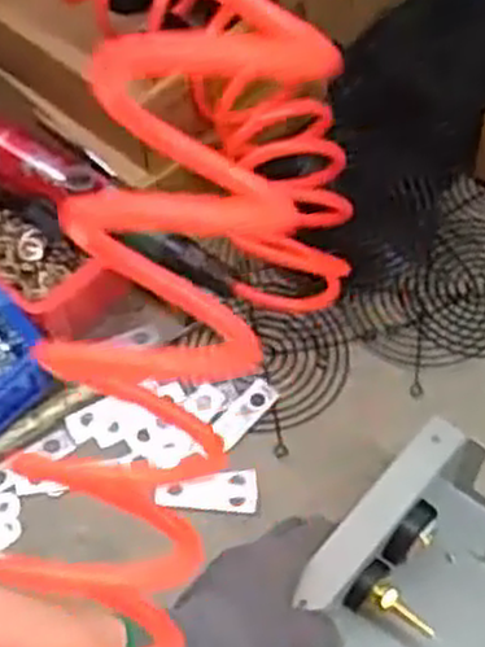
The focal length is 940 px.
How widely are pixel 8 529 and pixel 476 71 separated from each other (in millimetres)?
463

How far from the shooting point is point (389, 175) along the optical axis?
26.59 inches

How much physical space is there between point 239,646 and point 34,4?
0.511 m

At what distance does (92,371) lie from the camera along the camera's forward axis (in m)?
0.615

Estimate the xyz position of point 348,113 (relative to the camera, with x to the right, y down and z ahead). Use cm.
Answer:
(7.8, -14.8, 70.8)

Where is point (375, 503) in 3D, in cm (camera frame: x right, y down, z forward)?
(6.9, 9.4, 47.9)

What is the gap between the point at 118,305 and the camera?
2.122 ft

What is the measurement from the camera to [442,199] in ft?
2.211

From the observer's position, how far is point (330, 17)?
709 mm

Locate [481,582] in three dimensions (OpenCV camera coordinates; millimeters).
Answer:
(138, 149, 517)

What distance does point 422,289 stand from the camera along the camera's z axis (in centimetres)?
64.3

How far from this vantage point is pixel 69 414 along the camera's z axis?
23.75 inches

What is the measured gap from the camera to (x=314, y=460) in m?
0.580

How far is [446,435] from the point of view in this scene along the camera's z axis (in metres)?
0.498
